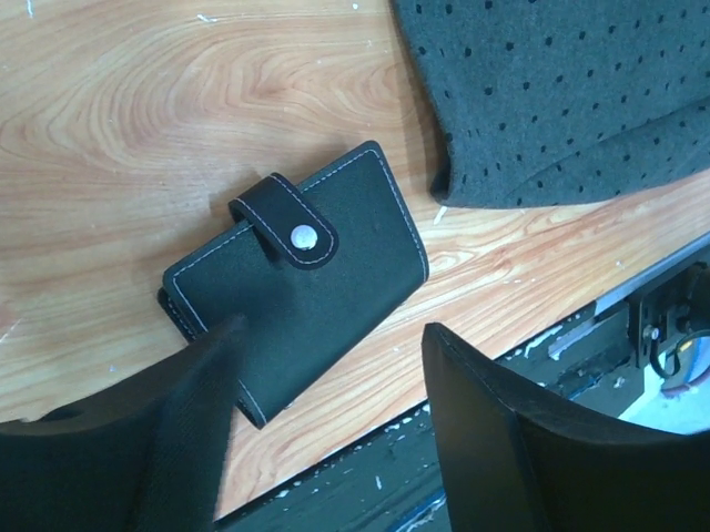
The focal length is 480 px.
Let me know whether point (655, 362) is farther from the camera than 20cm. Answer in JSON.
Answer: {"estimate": true}
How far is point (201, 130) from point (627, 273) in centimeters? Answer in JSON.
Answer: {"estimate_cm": 35.7}
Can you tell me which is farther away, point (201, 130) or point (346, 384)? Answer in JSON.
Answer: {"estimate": "point (346, 384)"}
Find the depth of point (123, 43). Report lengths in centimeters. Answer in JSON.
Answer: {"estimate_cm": 15.7}
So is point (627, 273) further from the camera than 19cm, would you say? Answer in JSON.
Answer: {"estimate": true}
